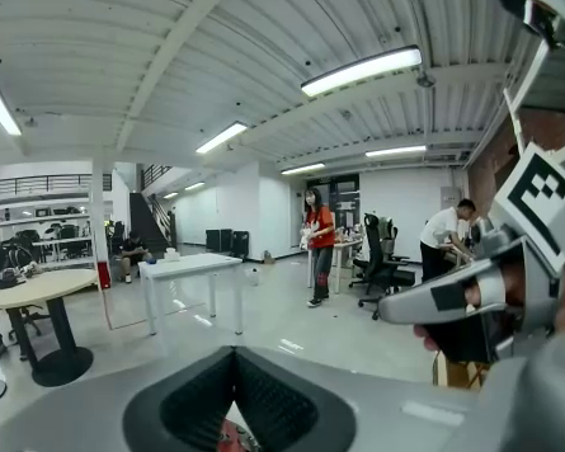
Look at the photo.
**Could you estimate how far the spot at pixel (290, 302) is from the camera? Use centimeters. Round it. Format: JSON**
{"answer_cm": 237}

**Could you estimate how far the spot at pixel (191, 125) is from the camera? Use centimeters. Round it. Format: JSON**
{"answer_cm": 274}

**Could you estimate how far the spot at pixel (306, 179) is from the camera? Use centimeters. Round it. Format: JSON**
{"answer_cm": 639}

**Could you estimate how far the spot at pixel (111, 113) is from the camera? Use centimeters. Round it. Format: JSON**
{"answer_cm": 182}

